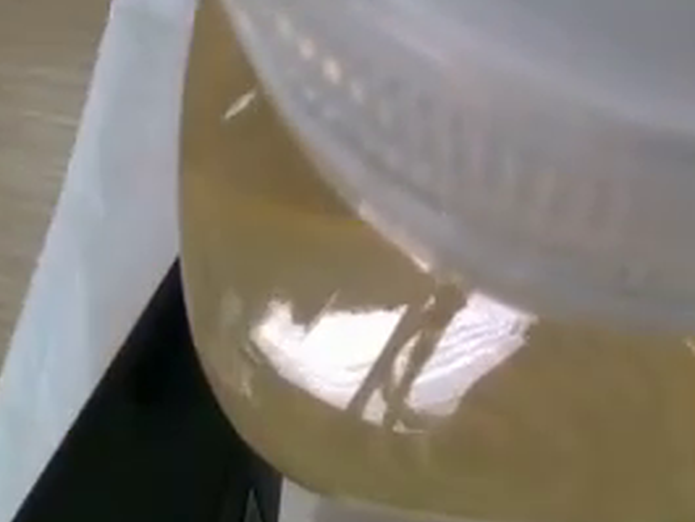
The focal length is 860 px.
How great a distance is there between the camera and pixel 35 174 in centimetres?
31.4

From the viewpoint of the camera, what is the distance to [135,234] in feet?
0.50

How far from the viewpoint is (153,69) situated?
0.16 metres

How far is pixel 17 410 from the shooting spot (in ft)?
0.48

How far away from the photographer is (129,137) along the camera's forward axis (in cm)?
15.4

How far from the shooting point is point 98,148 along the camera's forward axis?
153 millimetres

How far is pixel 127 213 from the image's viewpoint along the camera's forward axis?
0.15 metres
